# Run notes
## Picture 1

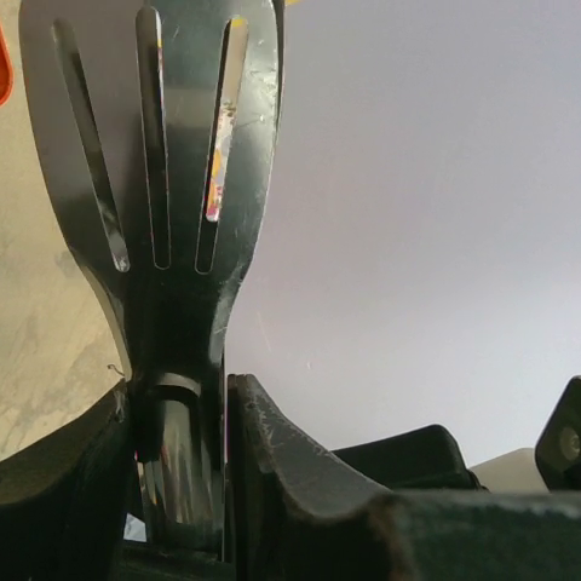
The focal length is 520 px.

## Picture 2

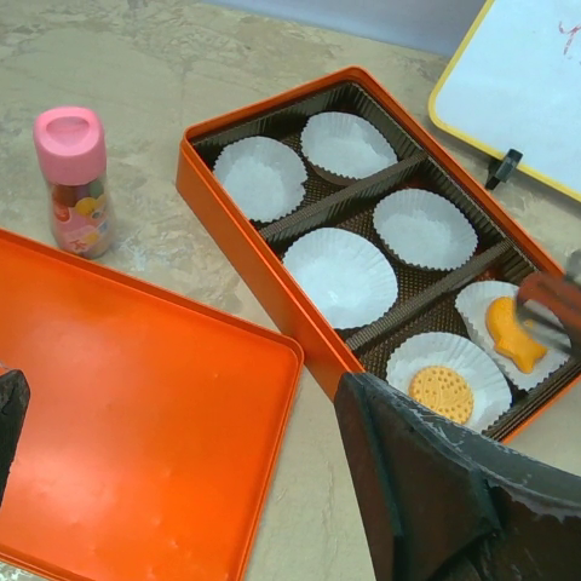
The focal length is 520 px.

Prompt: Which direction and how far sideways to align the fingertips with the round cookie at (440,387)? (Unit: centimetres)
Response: Roughly 17.2 centimetres to the right for the round cookie at (440,387).

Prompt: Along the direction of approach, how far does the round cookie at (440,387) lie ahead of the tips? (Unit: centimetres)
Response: 12.9 centimetres along the approach axis.

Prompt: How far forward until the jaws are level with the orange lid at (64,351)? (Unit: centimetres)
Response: About 14.0 centimetres, forward only.

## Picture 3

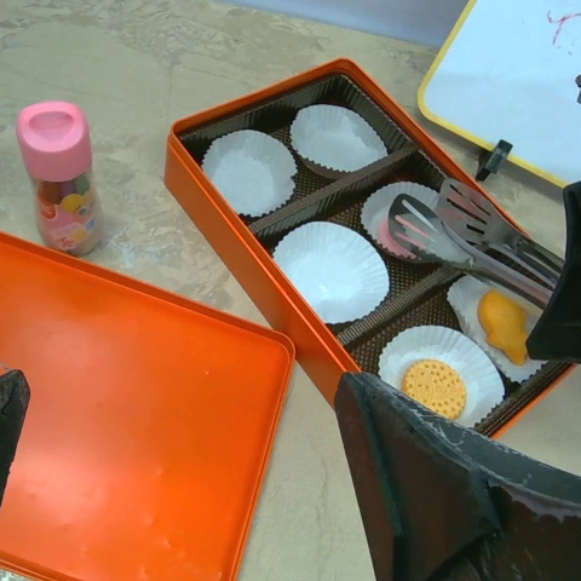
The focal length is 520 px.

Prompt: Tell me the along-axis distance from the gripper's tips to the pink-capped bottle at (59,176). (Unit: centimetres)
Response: 18.8 centimetres forward.

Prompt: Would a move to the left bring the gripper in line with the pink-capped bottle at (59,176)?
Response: yes

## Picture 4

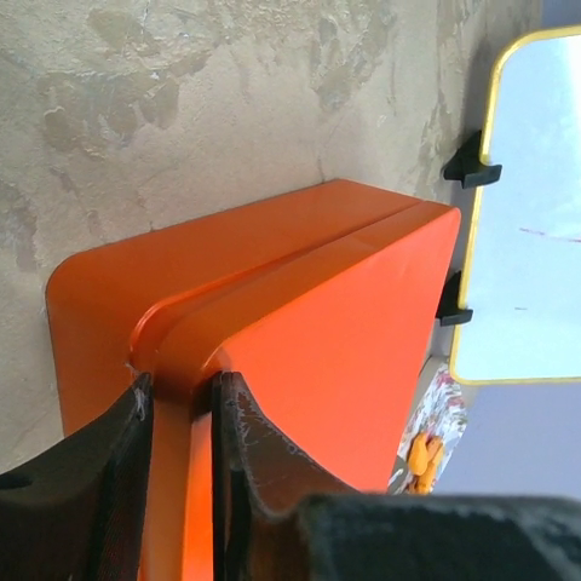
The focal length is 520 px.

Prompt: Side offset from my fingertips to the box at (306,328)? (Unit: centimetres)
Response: Should be 3.6 centimetres to the right.

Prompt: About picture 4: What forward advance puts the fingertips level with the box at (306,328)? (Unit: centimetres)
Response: The box at (306,328): 2.6 centimetres.

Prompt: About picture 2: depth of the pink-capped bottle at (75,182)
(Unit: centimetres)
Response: Approximately 32.8 centimetres.

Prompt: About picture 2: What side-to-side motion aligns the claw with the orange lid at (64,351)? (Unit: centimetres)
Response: Roughly 10.4 centimetres to the left.

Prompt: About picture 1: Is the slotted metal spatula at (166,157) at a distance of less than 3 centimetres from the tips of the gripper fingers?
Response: no

